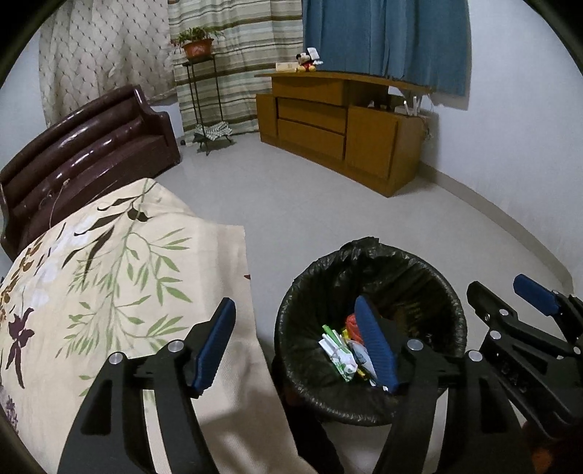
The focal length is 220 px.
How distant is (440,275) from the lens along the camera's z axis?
10.47 inches

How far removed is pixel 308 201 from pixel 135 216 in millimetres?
1049

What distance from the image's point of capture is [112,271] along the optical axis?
0.172m

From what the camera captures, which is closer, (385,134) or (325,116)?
(385,134)

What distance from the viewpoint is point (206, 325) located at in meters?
0.089

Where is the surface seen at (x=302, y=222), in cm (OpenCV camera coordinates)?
(3.6, -11.3, 112.4)

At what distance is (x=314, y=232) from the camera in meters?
1.067

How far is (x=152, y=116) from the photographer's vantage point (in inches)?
57.82

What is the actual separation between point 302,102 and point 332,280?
4.660 feet

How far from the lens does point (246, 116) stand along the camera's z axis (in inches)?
79.26

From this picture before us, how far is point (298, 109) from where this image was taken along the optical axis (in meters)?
1.375

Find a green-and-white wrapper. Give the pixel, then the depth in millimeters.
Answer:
(337, 352), 277 millimeters

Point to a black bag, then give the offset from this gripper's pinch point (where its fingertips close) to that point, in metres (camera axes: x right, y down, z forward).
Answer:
(430, 273), offset (0.192, 0.006, 0.144)

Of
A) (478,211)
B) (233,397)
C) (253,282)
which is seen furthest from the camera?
(478,211)

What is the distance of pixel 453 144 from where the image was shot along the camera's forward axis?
113.9 centimetres

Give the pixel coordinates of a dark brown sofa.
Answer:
[84,146]

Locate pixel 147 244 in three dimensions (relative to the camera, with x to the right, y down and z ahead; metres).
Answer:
(-0.153, -0.001, 0.196)

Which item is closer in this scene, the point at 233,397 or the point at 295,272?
the point at 233,397

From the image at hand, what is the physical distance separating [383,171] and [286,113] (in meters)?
0.875

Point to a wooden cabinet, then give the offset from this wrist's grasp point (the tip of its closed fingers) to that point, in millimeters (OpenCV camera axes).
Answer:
(339,124), offset (270, -770, 1074)

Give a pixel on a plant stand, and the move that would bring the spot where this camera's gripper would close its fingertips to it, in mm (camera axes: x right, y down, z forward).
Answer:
(198, 98), offset (-948, -1469, 1570)

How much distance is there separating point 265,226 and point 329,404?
979mm
